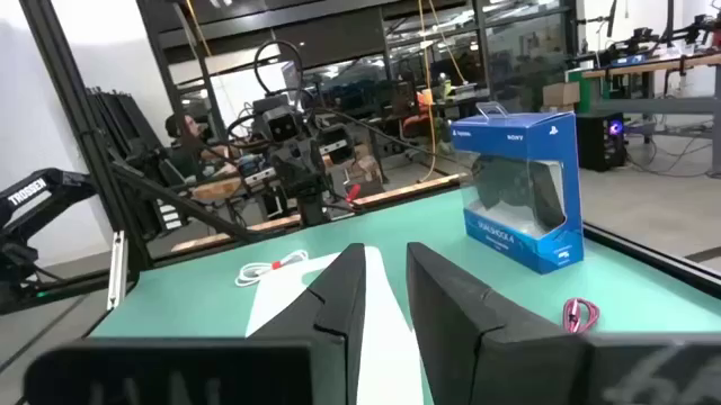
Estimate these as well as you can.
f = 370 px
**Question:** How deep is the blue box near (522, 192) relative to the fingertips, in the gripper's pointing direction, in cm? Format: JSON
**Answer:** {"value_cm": 33.9}

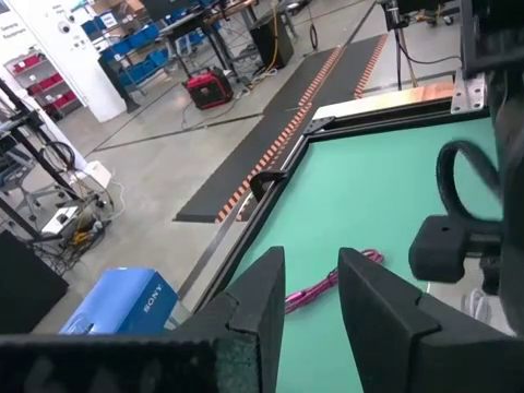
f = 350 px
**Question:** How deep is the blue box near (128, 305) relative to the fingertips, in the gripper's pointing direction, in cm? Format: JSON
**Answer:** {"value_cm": 14.7}

